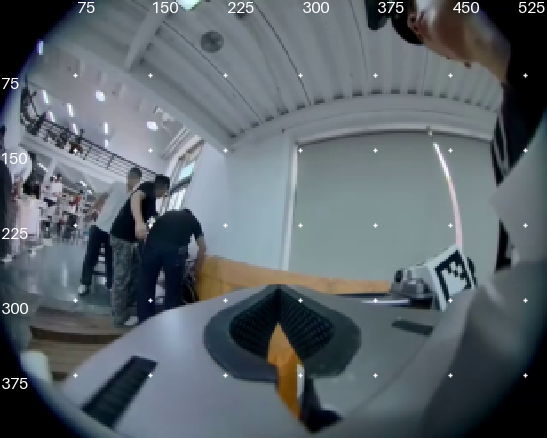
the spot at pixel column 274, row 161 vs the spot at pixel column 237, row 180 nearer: the spot at pixel column 274, row 161
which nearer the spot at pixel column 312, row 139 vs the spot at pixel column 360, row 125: the spot at pixel column 360, row 125
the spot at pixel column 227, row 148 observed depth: 6.3 feet
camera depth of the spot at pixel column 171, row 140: 13.4 feet
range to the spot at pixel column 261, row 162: 5.2 feet
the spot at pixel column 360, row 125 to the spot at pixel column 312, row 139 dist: 2.0 feet
